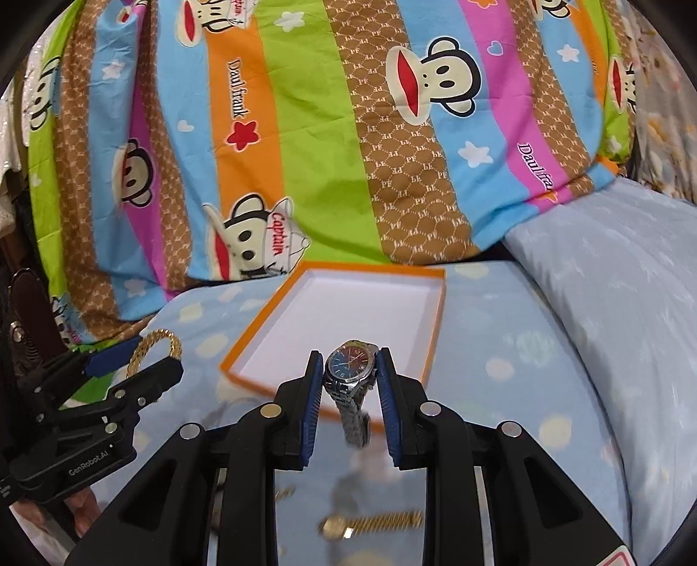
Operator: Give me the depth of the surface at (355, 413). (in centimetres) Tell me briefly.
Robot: The surface at (355, 413) sits 12.4 centimetres from the camera.
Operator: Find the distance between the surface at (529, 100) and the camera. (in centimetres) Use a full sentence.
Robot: Relative to the camera, the surface at (529, 100) sits at a depth of 36.6 centimetres.
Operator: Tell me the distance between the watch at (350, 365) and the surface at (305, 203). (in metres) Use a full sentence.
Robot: As the crow flies, the watch at (350, 365) to the surface at (305, 203) is 0.392 metres.
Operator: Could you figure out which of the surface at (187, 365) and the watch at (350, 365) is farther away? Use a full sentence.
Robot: Comparing the watch at (350, 365) and the surface at (187, 365), the more distant object is the surface at (187, 365).
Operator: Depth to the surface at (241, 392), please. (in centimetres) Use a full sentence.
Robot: In this image, the depth of the surface at (241, 392) is roughly 26.9 centimetres.
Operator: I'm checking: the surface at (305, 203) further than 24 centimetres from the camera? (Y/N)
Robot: Y.
